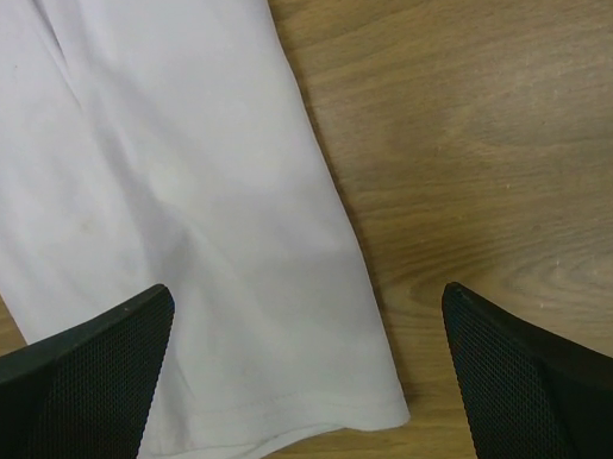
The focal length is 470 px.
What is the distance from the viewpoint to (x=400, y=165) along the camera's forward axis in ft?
0.668

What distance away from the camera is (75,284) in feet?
0.848

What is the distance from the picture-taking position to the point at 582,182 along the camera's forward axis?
0.185 m

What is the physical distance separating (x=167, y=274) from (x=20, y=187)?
97mm

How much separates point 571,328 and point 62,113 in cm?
26.6

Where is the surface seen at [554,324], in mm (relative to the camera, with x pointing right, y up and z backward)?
(107, -41, -197)

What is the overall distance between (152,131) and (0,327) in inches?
6.21

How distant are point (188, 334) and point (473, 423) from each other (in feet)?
0.533

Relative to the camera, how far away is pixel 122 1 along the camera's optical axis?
0.741 feet

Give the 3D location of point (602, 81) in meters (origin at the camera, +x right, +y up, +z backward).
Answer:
(0.116, 0.058, -0.178)

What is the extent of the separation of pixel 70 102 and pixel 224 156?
0.089 meters

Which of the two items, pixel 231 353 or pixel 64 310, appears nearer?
pixel 231 353

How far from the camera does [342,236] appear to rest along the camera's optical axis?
0.703 ft

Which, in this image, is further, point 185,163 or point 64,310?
point 64,310

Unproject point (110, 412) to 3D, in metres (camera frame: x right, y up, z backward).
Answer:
(-0.045, -0.042, -0.108)

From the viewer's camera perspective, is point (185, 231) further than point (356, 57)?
Yes

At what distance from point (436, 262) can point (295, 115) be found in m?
0.091

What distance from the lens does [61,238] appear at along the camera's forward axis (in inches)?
10.08

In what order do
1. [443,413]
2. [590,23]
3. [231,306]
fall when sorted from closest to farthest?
[590,23], [443,413], [231,306]

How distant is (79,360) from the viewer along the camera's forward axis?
95mm

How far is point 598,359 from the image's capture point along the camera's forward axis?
0.083 meters

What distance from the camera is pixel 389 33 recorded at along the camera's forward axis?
0.196 meters

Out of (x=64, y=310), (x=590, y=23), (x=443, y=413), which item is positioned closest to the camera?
(x=590, y=23)
